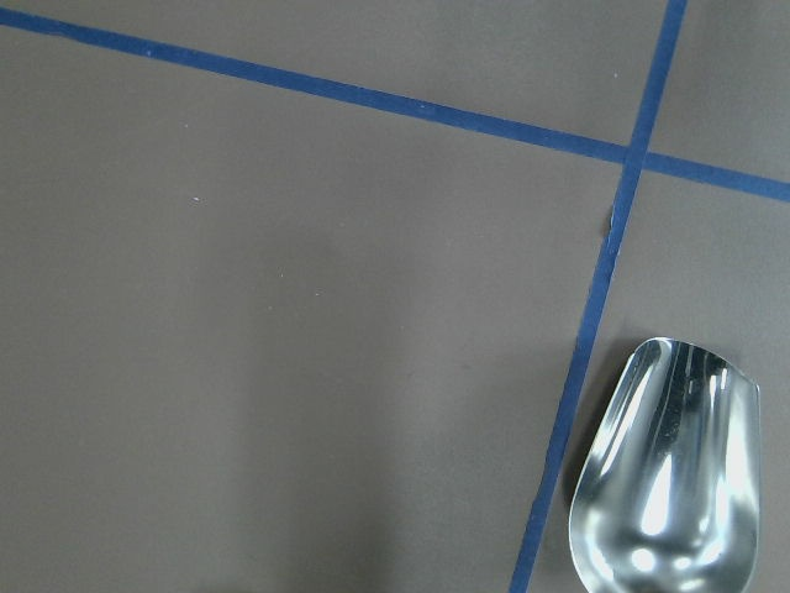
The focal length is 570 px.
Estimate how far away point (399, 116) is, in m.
0.33
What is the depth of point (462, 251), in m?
0.33
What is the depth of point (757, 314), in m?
0.32
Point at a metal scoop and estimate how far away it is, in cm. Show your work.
Position in the image: (664, 521)
Edges: (584, 465), (759, 465)
Size in the image = 759 - 584 = 175 px
Actual size ≈ 9.2 cm
Distance from the camera = focal length · actual size / size in the image = 570 · 9.2 / 175 = 30.0 cm
